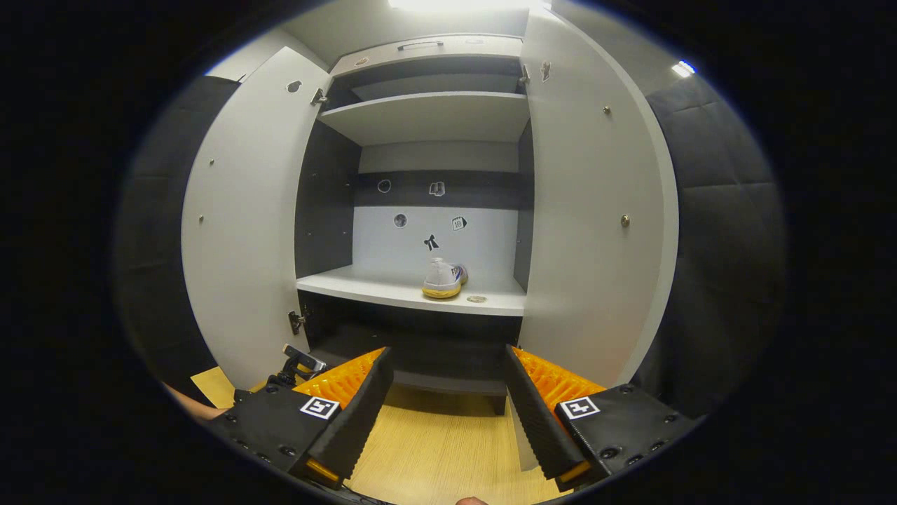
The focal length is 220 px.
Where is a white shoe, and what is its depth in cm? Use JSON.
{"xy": [446, 275], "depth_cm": 39.8}
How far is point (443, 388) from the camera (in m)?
0.360
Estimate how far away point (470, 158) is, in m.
0.586
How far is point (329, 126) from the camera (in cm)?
42.2
